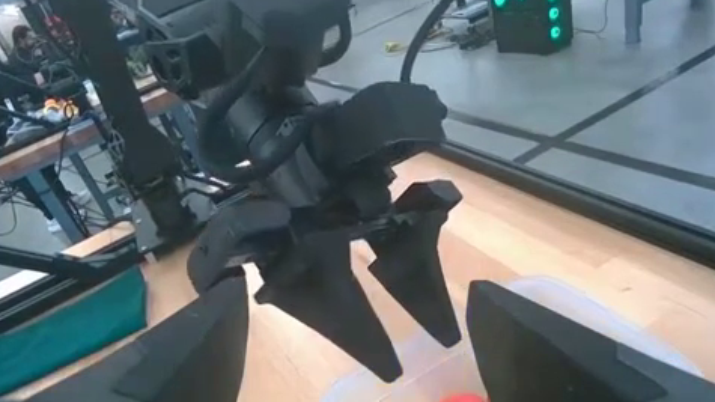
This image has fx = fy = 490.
| pixel (328, 253) distance from lens | 24.8 centimetres. |
| pixel (328, 253) → pixel (661, 60) length | 315.5 centimetres. |
| measured depth of pixel (434, 335) | 29.2 centimetres. |
| pixel (637, 11) compared to pixel (357, 321), nearer | Pixel (357, 321). |
| d(pixel (637, 11), pixel (118, 73)) | 330.3 centimetres. |
| pixel (118, 73) z-depth | 54.0 centimetres. |
| camera-to-pixel (661, 60) distance | 281.2 centimetres. |
